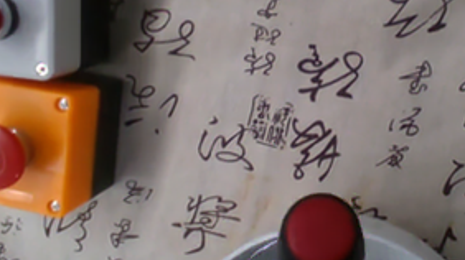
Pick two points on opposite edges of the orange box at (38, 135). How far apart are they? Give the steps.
Physical span: about 8.0 cm
Endpoints: (36, 210), (41, 82)
Span in pixels = sqrt((41 - 36)^2 + (210 - 82)^2) = 128 px
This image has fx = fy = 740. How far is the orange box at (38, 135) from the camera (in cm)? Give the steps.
Distance from the camera = focal length * physical span / span in pixels = 740 * 8.0 / 128 = 46.2 cm
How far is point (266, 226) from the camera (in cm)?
49.4
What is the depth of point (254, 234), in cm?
49.7
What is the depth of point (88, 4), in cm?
46.3
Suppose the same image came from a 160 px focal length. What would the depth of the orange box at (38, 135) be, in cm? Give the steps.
Distance from the camera = focal length * physical span / span in pixels = 160 * 8.0 / 128 = 10.0 cm
